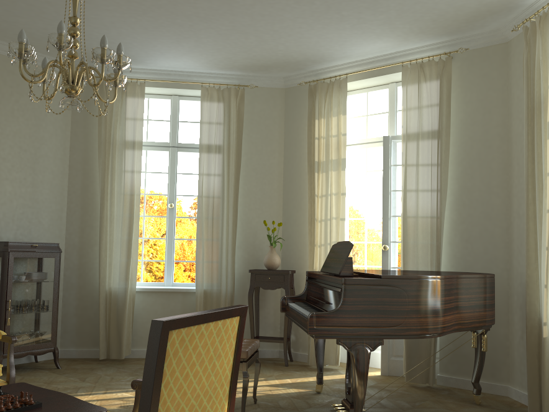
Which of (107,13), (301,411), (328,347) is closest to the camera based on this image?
(301,411)

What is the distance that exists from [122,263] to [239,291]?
4.86 feet

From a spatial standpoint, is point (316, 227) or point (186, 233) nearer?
point (316, 227)

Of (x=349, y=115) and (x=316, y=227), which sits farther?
(x=349, y=115)

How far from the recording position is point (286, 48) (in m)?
6.18

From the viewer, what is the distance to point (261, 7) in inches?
203

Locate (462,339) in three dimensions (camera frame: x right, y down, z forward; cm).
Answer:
(192, 136, 557)

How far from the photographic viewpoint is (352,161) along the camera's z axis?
6.92 meters

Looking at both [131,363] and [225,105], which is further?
[225,105]

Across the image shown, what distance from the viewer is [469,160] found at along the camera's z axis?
5.69 m

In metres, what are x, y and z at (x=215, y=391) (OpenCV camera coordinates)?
(-0.24, 0.77, 2.26)

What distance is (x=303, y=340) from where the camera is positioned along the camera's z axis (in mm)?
6769

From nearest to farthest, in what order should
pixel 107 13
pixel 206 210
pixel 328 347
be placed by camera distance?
pixel 107 13 → pixel 328 347 → pixel 206 210

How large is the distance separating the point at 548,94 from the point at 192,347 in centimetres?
386

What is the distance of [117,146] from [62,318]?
220cm

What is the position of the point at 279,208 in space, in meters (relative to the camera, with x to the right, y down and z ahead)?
(0.07, 0.03, 7.14)

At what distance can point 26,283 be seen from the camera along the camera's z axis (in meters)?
5.81

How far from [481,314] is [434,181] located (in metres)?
1.65

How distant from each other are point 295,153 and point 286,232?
1.01 m

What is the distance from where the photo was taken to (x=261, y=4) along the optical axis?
5.10m

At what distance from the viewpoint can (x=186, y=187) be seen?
7.33 metres

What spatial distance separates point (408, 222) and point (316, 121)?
5.75 ft

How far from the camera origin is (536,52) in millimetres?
4740
